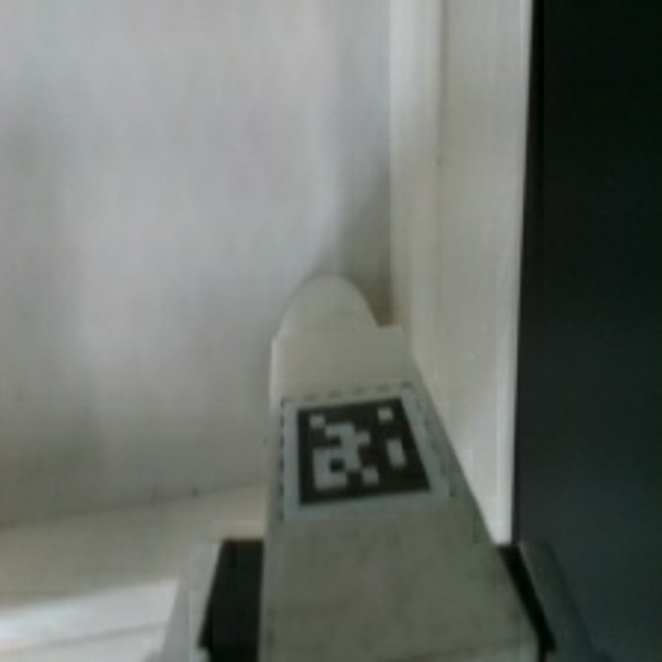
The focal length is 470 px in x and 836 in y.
I need to know which is nearer the camera, point <181, 412> or point <435, 391>.
=> Point <435, 391>
Distance, point <181, 412> to the slab near <149, 267>? (in cm)
=> ~2.6 centimeters
Taking depth into account, what's the distance between point <568, 299> and point <288, 302>? (in cm)
=> ~8.9 centimeters
Give me the range from the camera to the slab near <149, 267>. (in cm)
=> ~13.2 centimeters
I need to know: is point <568, 299> nearer the camera than point <149, 131> is?
=> No
What distance separates point <288, 302> from the camera? (in cm)
=> ~13.7 centimeters
What depth does the camera see point <492, 231> at? (in cm)
=> ~11.4 centimeters
